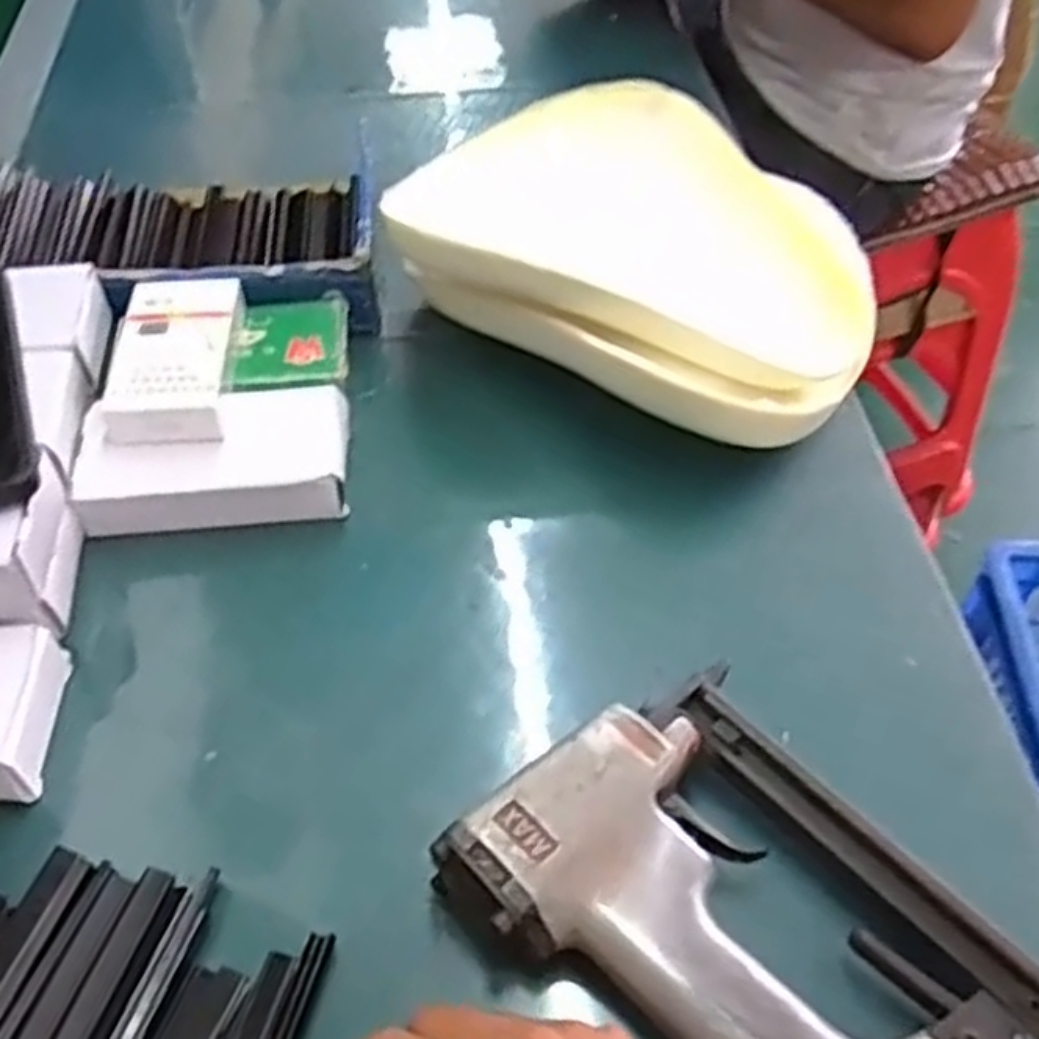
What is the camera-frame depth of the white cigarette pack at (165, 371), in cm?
49.3
